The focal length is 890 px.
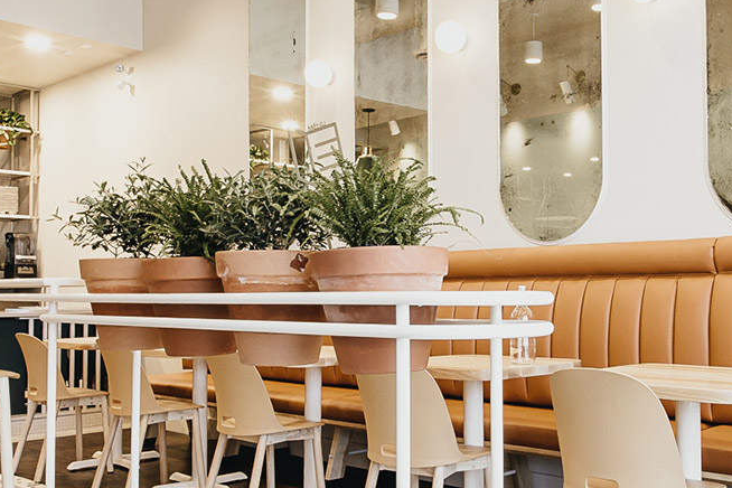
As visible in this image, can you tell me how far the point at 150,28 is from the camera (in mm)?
7480

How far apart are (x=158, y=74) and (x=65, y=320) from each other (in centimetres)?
512

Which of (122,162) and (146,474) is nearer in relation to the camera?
(146,474)

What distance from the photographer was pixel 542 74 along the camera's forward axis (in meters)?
4.59

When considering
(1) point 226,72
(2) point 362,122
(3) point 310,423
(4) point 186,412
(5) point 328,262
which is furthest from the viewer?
(1) point 226,72

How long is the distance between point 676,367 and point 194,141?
466cm

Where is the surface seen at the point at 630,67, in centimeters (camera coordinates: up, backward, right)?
(83, -419, 127)

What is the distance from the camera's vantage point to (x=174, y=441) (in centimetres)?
622

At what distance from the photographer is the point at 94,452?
6115 mm

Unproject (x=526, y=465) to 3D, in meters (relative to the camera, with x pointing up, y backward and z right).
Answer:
(-1.12, -4.37, 0.82)

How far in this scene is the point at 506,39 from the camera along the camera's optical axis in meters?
4.79

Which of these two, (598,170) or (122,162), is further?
(122,162)

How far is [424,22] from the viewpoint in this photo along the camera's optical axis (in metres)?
5.25

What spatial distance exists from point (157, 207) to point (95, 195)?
18.2ft

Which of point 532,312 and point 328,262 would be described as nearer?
point 328,262

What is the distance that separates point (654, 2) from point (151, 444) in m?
4.32

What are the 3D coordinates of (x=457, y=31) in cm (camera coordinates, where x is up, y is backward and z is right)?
(118, -504, 53)

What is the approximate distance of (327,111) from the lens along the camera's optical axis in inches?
231

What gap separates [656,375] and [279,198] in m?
1.50

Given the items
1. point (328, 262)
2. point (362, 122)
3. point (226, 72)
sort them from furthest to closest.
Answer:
point (226, 72) > point (362, 122) > point (328, 262)

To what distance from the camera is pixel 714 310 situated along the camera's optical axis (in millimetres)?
3618

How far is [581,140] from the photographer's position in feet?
14.4

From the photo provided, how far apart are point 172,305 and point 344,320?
0.64m
